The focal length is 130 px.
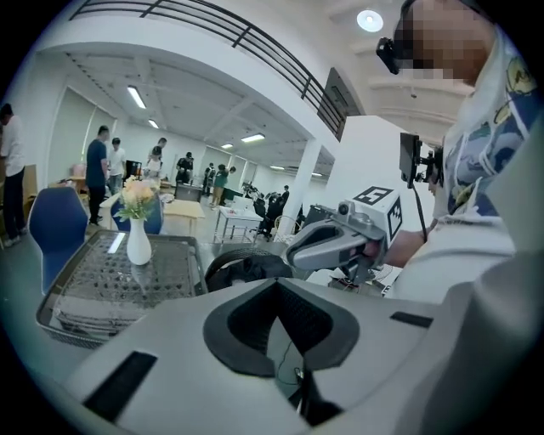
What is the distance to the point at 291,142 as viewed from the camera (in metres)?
3.471

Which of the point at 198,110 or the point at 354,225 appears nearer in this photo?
the point at 354,225

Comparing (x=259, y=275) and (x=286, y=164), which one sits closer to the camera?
(x=259, y=275)

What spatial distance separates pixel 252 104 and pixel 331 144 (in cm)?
195.8

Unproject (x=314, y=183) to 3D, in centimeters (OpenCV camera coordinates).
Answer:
(161.4, -127.0, 472.6)

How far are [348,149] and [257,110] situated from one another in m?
2.318

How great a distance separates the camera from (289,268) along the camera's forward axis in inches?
29.79

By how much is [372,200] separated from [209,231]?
2.941 m

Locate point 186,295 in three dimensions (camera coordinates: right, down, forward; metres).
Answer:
(-0.318, 0.289, 0.375)

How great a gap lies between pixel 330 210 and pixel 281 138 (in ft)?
8.538

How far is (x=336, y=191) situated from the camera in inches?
113.65

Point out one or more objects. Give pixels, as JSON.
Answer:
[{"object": "vase", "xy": [138, 242]}]

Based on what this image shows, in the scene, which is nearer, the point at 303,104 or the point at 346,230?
the point at 346,230

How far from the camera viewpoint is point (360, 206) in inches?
7.73

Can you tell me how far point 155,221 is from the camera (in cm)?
76.3

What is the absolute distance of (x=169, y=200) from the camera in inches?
56.97

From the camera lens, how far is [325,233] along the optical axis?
0.705 ft

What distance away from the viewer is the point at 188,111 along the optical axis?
8.600 feet
